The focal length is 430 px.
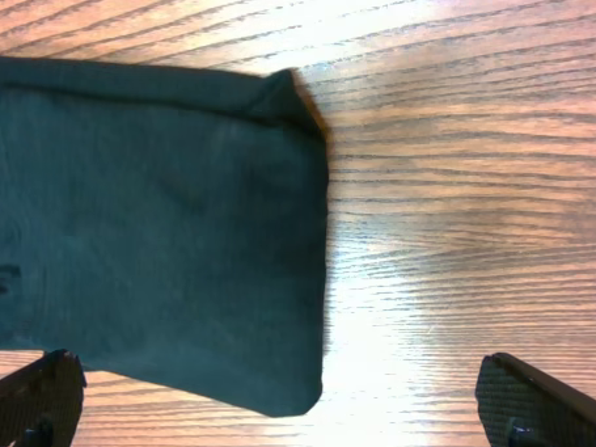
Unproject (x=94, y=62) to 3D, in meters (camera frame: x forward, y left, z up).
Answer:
(0.207, 0.102, 0.081)

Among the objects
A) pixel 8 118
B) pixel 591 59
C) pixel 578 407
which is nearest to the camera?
pixel 578 407

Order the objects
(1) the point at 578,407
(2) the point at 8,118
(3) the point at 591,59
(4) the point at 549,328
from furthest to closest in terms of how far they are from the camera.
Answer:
(4) the point at 549,328 > (2) the point at 8,118 > (3) the point at 591,59 > (1) the point at 578,407

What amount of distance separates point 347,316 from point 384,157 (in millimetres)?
93

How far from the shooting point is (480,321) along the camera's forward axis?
23.0cm

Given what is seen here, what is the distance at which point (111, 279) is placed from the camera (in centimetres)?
22.1

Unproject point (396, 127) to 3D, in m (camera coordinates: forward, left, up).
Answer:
(0.198, -0.045, 0.044)

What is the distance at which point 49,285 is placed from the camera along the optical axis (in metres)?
0.234

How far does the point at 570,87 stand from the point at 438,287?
109 mm

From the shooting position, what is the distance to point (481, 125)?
0.192 m

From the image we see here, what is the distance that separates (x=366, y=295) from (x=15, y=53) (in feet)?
0.742

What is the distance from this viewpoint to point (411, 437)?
0.884 feet

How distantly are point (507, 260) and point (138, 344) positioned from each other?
7.78 inches

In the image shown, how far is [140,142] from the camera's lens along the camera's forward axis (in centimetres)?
19.6

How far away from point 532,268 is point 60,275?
0.247 metres

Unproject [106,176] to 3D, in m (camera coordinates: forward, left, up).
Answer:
(0.201, 0.093, 0.023)

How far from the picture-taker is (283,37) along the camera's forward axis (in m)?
0.190

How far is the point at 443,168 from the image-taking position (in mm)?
202

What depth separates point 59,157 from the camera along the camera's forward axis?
0.201m

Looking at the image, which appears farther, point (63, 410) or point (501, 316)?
point (501, 316)

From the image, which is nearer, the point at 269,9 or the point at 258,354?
the point at 269,9

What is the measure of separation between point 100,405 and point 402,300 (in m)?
0.236

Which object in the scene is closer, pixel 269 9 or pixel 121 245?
pixel 269 9
